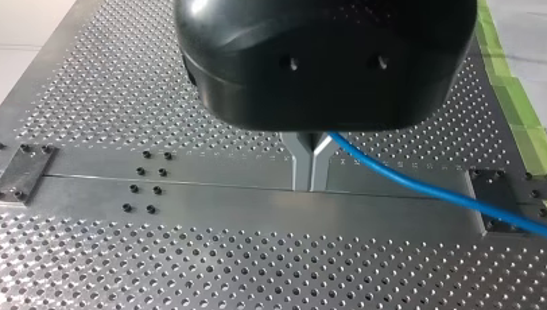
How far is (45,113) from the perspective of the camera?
2.094ft

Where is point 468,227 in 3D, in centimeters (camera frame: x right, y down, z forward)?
(24.4, 9.0, 51.0)

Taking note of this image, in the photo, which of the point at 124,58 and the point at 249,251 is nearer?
the point at 249,251

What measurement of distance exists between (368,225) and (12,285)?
0.417m

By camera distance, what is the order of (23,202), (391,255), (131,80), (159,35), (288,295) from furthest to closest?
(159,35) → (131,80) → (23,202) → (391,255) → (288,295)

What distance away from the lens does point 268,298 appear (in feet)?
1.479

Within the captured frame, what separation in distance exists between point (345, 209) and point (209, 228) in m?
0.175

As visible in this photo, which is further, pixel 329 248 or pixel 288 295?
pixel 329 248

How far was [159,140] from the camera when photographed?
0.604 meters

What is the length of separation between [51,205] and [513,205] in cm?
59.5

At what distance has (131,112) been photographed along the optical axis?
644mm

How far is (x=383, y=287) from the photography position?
0.457 m

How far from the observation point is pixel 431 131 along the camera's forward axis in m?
0.621

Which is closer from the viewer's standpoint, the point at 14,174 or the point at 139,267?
the point at 139,267

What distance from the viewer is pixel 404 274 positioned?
468 millimetres

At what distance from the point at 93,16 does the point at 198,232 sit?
55.0 centimetres

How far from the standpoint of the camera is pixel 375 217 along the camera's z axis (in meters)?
0.518

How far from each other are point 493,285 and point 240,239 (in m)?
0.296

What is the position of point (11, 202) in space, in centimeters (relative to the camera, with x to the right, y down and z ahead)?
(-33.3, 6.1, 52.5)

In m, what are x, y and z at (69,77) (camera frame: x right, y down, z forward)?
(-0.342, -0.130, 0.698)

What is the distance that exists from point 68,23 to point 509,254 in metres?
0.836

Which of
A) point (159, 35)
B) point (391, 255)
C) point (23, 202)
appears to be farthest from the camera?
point (159, 35)

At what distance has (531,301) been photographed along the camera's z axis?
0.447 m
